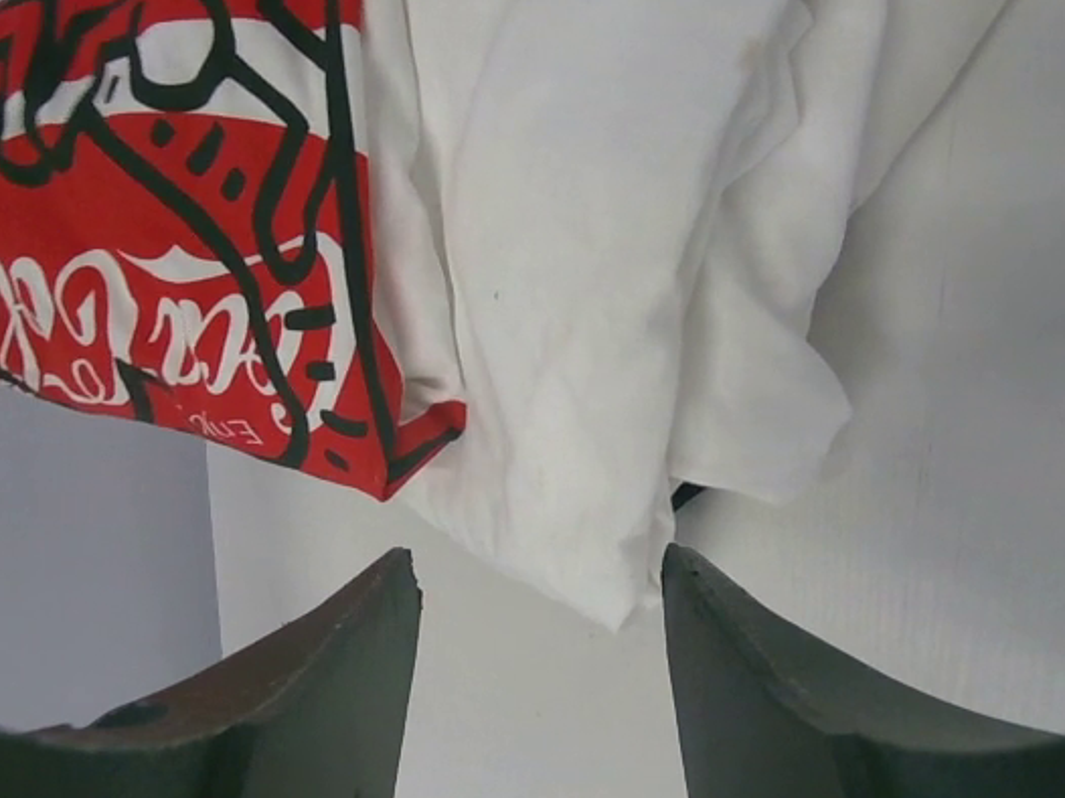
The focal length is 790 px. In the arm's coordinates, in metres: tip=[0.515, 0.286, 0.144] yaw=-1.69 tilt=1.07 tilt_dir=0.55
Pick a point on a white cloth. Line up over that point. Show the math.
White cloth: at (620, 165)
Spot straight below the gripper: (853, 487)
Gap right in the picture ≈ -0.017 m
Gap up in the picture ≈ 0.082 m
Picture right, in the arm's axes = (cos(yaw), sin(yaw)) = (cos(-1.69), sin(-1.69)) = (-0.119, -0.993)
Picture up, in the arm's axes = (-sin(yaw), cos(yaw)) = (0.993, -0.119)
Move = gap right × picture right + gap up × picture up = -0.017 × (-0.119, -0.993) + 0.082 × (0.993, -0.119) = (0.083, 0.007) m
Target = tip + move = (0.515, 0.286) + (0.083, 0.007) = (0.598, 0.293) m
Length of the move = √(0.083² + 0.007²) = 0.083 m
Already lined up (within 0.02 m)? 0.083 ≥ 0.02, so no
